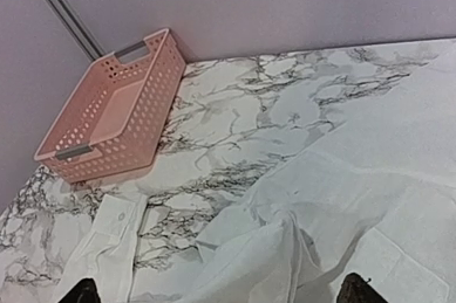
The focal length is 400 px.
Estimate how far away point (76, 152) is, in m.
0.577
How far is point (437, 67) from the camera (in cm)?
44.5
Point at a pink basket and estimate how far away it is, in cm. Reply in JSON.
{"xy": [103, 111], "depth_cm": 81.6}
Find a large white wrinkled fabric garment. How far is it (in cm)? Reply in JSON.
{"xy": [372, 202], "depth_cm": 34.4}
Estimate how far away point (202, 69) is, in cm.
74.5
